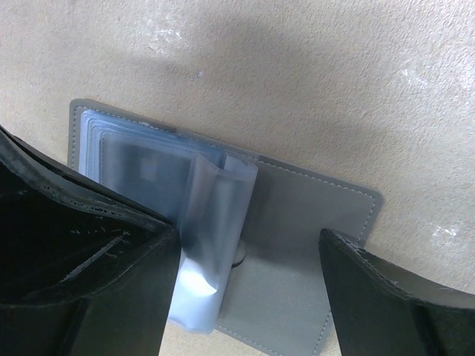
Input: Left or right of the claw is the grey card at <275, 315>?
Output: Right, I think.
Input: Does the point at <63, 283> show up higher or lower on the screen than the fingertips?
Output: The point at <63, 283> is lower in the photo.
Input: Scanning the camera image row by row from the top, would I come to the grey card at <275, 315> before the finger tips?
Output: No.
